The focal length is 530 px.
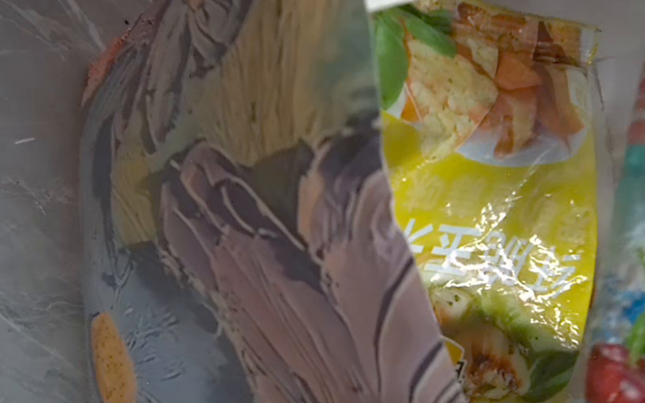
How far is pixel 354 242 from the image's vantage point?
0.087 m

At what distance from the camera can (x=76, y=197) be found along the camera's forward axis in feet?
1.000

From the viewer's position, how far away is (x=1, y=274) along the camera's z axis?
0.925 ft

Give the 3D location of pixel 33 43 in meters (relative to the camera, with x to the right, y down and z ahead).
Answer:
(-0.138, -0.070, 0.308)

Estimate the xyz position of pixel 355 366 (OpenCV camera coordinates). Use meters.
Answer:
(0.006, 0.027, 0.090)

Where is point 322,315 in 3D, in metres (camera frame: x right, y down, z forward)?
(0.001, 0.020, 0.096)

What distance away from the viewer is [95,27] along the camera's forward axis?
32.4cm

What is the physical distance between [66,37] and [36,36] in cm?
1.3

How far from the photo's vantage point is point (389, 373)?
0.082m

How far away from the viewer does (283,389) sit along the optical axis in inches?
4.35

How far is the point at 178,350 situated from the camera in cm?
15.5

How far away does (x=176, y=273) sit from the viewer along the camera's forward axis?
0.153 m

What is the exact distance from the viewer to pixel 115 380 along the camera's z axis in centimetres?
21.3

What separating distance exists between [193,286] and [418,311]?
82mm
